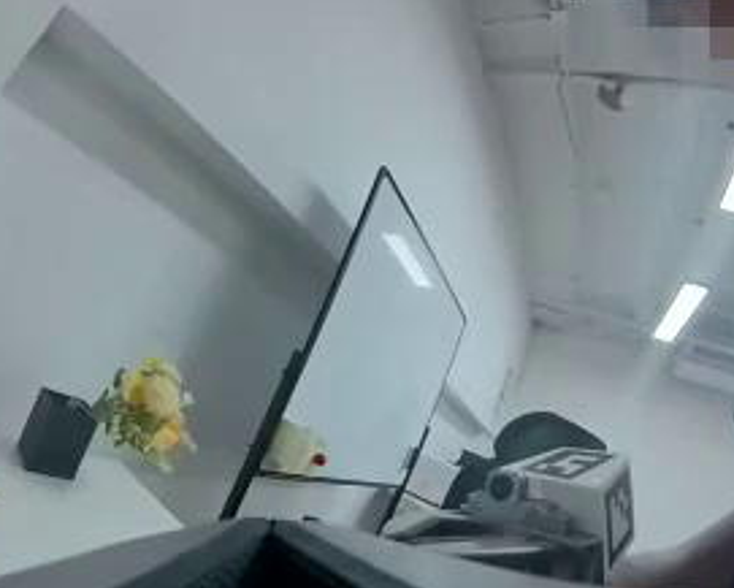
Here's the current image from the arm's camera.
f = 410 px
distance camera to the spot at pixel (115,223) = 0.80 meters
line length the spot at pixel (318,529) to the spot at pixel (115,223) = 0.92 meters
closest to lens, the spot at pixel (41,583) or the spot at pixel (513,150) = the spot at pixel (41,583)
point-to-point distance the spot at pixel (128,242)–the spot at pixel (399,147) = 1.12 meters
closer one (the spot at pixel (399,147), the spot at pixel (318,529)) = the spot at pixel (318,529)
